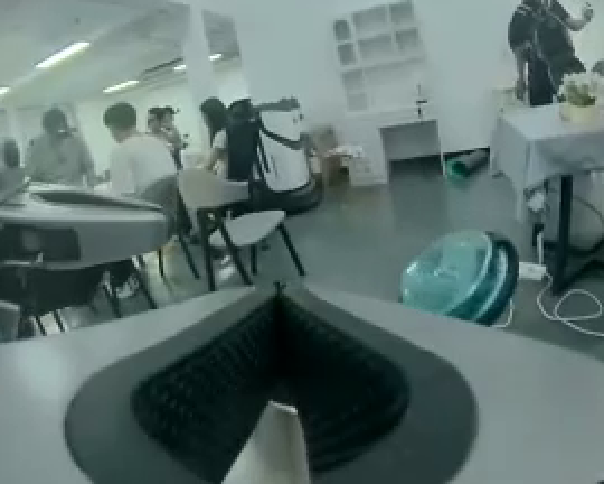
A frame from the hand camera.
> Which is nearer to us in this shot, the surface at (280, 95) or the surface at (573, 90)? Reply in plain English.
Closer: the surface at (573, 90)
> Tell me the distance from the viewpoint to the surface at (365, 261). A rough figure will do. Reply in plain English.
Looks like 245 cm.
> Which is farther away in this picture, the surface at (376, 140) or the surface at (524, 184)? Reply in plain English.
The surface at (376, 140) is farther.
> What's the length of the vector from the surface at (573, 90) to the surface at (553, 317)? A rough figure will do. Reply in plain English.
Around 97 cm.
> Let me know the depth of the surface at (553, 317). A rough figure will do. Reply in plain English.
Looks like 142 cm.
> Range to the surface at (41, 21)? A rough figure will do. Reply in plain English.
It's roughly 266 cm from the lens.
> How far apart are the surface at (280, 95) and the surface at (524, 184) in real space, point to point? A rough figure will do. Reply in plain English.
Looks like 344 cm.
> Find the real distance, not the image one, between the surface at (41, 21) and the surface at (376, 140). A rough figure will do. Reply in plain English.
418 cm or so.
